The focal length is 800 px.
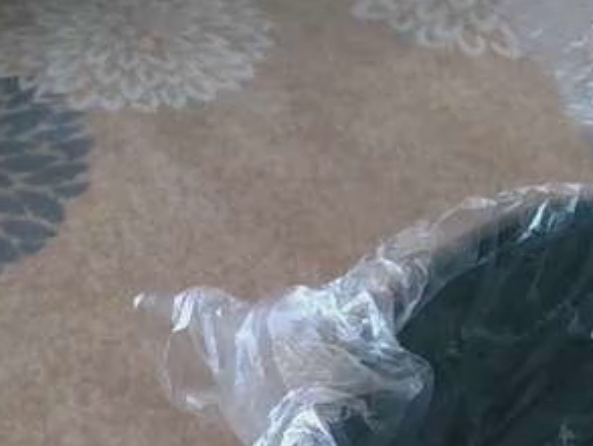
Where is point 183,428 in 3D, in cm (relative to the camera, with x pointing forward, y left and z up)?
(55.8, 8.1, -14.7)

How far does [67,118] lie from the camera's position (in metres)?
0.829

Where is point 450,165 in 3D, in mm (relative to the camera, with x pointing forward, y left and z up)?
(826, -155, 56)

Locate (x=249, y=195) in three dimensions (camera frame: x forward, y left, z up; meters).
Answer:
(0.762, 0.044, 0.024)

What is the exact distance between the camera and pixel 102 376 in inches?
23.09

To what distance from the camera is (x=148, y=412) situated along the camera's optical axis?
1.853 feet

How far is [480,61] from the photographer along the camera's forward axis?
98.6cm

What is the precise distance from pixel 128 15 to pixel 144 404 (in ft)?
1.897

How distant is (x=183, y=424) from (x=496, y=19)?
73.0 centimetres

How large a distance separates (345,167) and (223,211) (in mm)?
140

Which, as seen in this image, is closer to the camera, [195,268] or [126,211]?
[195,268]

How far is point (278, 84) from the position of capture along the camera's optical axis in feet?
2.985

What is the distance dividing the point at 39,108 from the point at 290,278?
1.134 ft

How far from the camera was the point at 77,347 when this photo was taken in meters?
0.605

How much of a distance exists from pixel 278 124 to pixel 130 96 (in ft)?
0.528

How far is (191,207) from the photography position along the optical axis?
0.740m

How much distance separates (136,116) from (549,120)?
0.445 metres

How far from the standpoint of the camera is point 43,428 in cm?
54.6

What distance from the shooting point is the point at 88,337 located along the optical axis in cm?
61.3
